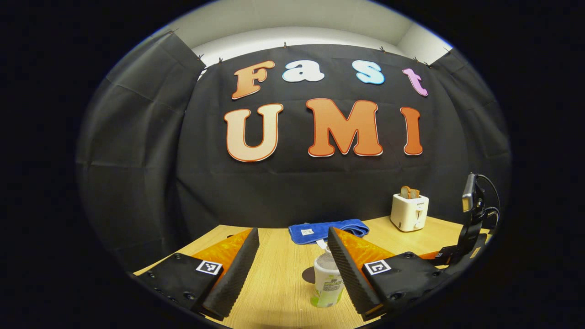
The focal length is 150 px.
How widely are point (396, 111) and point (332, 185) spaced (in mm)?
540

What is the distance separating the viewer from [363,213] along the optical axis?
1.950 feet

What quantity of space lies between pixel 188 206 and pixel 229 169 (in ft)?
1.232

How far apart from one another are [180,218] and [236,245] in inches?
32.71

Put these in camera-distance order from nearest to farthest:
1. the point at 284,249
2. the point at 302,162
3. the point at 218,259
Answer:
the point at 218,259 < the point at 284,249 < the point at 302,162

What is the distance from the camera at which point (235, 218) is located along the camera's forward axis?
2.049ft

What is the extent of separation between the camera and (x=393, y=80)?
0.542m

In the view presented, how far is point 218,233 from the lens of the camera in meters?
0.525

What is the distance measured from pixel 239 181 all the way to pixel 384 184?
2.157 feet

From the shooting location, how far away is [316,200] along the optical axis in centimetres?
60.0

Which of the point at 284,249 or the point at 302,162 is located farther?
the point at 302,162

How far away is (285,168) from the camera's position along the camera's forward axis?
60.3cm

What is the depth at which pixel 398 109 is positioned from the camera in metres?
0.538

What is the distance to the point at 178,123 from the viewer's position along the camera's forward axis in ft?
2.070

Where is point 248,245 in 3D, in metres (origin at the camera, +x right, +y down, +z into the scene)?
(-0.036, 0.075, 0.102)

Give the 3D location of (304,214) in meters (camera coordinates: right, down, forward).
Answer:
(0.055, 0.235, 0.608)

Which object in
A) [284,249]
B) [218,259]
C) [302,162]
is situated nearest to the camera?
[218,259]

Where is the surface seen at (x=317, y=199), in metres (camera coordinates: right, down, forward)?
(0.108, 0.160, 0.600)

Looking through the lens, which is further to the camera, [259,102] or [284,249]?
[259,102]

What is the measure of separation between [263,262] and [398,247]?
16.32 inches

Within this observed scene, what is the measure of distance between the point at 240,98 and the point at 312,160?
0.507 meters

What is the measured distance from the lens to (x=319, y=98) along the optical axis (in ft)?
1.927
